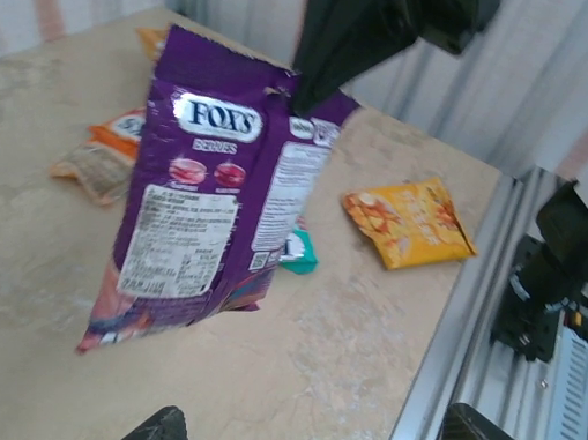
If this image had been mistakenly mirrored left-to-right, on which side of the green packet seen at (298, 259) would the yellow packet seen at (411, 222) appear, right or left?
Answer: left
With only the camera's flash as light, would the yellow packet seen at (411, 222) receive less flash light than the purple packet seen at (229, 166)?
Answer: yes
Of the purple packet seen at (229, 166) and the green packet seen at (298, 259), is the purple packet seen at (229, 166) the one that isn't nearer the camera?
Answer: no
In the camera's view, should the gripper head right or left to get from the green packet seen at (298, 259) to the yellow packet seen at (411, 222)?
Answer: right
